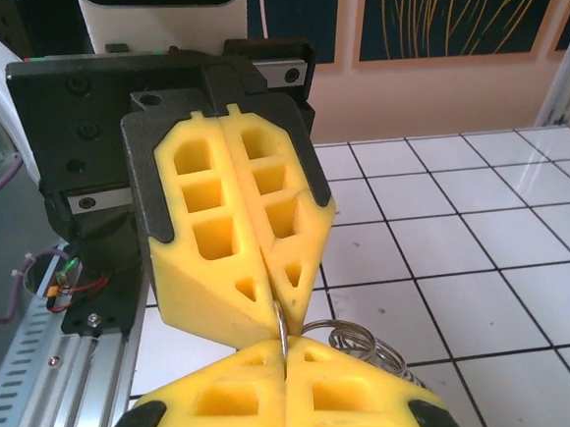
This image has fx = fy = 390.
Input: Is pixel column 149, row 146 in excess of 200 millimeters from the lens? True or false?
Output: False
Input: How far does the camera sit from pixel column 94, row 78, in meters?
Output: ~0.108 meters
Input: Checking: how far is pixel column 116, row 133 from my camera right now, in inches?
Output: ~4.9 inches
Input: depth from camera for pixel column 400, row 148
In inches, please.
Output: ~25.8 inches
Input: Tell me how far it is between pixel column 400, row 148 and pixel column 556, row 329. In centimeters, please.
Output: ~35.7 centimeters
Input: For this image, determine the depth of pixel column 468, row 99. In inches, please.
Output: ~28.7 inches
